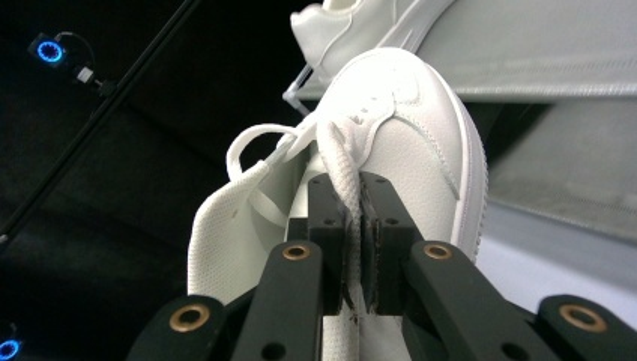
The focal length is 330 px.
**In this picture, how far from the camera is the spot at pixel 78,27? I need it in centimeters. Reply in plain English.**
Depth: 100.3 centimetres.

**Check whether the spot at pixel 179,69 lies at a greater depth than the spot at pixel 54,42. Write 1 for yes and 0 for no.**
1

**How much distance separates the camera from the spot at pixel 600,151? I need it in centimeters. Reply in plain English.**
It's roughly 32.6 centimetres from the lens.

**Is the spot at pixel 466,276 nearer to the camera than the spot at pixel 48,190, or the other way round? Reply in plain English.**
The spot at pixel 466,276 is in front.

**please estimate depth for the spot at pixel 83,215
I need it in centimeters. Reply in plain English.**
Roughly 115.2 centimetres.

